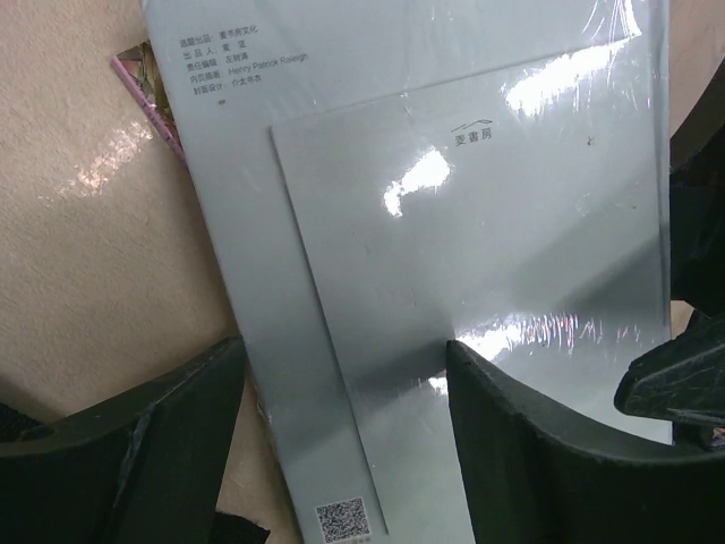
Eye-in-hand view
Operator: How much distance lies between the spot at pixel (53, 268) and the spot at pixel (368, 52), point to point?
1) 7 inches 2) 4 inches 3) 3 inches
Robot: 2
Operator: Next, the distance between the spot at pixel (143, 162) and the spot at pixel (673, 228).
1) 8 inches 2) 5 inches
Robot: 1
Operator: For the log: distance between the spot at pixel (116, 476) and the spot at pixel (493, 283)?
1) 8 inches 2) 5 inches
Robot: 2
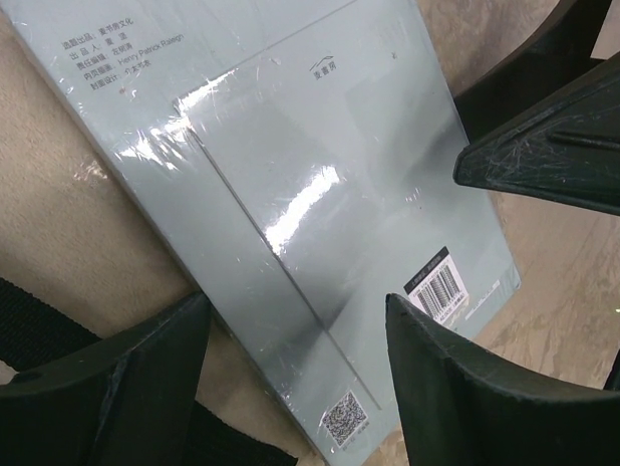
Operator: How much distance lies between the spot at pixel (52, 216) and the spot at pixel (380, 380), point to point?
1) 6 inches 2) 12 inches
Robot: 1
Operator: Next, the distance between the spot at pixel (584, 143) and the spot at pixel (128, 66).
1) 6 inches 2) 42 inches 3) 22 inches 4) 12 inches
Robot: 1
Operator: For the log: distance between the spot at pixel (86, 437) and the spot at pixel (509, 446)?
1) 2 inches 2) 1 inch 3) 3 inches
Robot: 3
